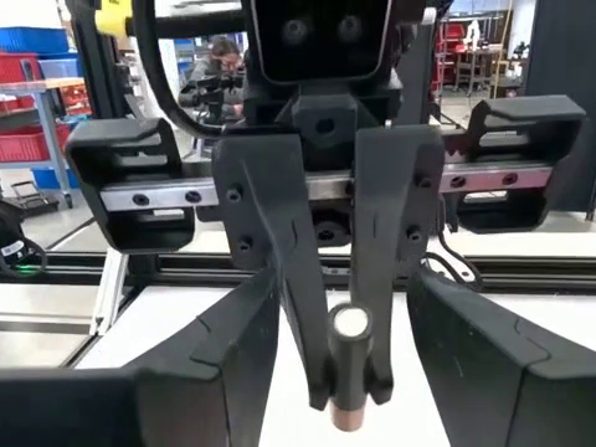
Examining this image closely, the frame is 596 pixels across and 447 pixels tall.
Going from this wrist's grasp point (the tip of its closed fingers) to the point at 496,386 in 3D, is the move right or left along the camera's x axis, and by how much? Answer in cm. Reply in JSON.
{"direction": "right", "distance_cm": 2.0}

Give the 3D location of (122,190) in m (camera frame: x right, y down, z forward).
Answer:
(-0.067, -0.013, 0.154)

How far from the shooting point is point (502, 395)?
0.064 meters

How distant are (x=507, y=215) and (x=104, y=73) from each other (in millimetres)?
463

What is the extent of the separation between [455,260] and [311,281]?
0.479 m

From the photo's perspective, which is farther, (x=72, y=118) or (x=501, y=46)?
(x=501, y=46)

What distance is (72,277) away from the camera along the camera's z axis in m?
0.602

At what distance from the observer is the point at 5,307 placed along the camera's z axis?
6.515ft

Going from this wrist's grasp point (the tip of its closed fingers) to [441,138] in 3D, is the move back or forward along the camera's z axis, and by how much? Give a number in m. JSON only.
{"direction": "forward", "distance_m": 0.020}

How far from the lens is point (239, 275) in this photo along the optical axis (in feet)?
1.887

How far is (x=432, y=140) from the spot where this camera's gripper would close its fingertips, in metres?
0.057

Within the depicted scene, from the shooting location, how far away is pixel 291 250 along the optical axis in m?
0.120

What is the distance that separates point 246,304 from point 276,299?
0.056ft

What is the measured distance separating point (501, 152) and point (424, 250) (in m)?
0.049

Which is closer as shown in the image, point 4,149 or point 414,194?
point 414,194

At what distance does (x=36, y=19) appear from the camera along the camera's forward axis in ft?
12.168

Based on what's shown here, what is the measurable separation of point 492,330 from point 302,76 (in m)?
0.111

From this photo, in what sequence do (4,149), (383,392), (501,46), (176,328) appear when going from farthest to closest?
1. (501,46)
2. (4,149)
3. (176,328)
4. (383,392)

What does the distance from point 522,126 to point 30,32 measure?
13.812 ft

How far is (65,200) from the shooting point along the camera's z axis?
334.4cm

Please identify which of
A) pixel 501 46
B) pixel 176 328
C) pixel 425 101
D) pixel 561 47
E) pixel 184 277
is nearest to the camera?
pixel 425 101

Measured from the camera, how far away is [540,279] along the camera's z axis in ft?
1.674

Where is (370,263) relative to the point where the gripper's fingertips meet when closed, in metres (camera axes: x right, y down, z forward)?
(0.008, -0.006, 0.007)

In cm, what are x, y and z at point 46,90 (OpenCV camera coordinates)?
(-195.4, -103.8, 313.1)

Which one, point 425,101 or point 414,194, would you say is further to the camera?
point 425,101

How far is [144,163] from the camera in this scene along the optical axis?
15.5cm

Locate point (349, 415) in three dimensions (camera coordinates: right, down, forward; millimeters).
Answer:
(13, 50, 104)
